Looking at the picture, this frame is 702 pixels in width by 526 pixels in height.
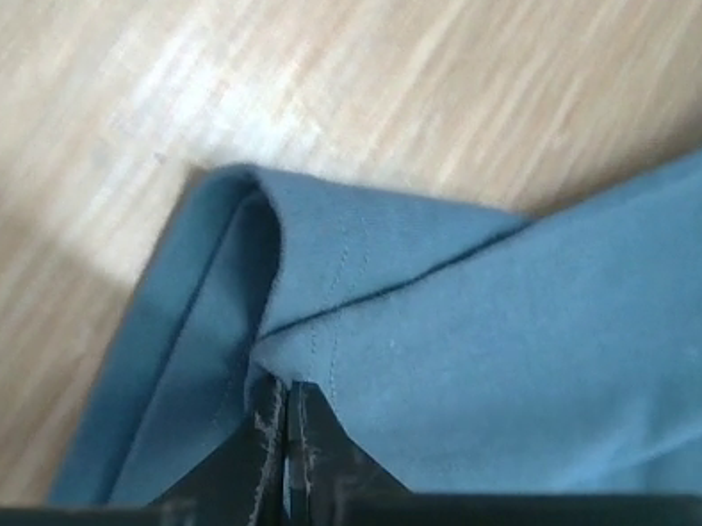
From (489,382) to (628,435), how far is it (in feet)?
0.162

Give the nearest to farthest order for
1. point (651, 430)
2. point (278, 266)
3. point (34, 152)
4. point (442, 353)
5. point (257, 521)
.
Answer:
point (257, 521) → point (34, 152) → point (278, 266) → point (442, 353) → point (651, 430)

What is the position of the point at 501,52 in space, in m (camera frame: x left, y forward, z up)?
(-0.037, 0.178, 0.052)

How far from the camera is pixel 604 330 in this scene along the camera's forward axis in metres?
0.195

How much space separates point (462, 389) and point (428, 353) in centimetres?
1.5

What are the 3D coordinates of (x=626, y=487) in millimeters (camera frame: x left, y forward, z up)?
(-81, 206, -66)

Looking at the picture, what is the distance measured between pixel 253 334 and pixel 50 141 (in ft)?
0.181

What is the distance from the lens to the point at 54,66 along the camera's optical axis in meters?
0.122

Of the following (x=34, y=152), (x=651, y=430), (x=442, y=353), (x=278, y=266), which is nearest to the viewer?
(x=34, y=152)

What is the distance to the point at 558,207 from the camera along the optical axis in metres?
0.197

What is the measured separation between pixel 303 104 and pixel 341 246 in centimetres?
3.1

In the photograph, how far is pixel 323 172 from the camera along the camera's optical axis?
0.508 ft

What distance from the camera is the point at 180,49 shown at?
0.134 m

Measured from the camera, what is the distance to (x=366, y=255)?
0.156m

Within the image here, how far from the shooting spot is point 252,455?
9.7cm

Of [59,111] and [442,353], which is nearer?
[59,111]

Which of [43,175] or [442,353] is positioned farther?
[442,353]

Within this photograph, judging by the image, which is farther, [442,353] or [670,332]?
[670,332]

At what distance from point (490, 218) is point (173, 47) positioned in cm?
8.6

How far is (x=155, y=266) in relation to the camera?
0.135m

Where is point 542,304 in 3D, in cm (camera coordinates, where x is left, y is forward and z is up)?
(-4.9, 18.5, -1.1)

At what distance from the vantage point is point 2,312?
122 mm

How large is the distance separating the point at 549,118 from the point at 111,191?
0.385 ft
